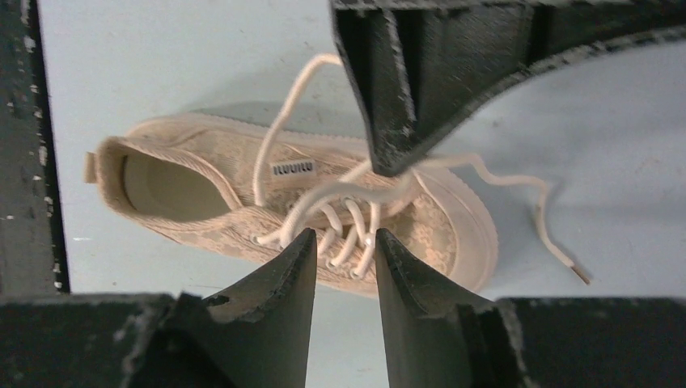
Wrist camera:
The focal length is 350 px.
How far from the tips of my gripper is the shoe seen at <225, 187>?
3 in
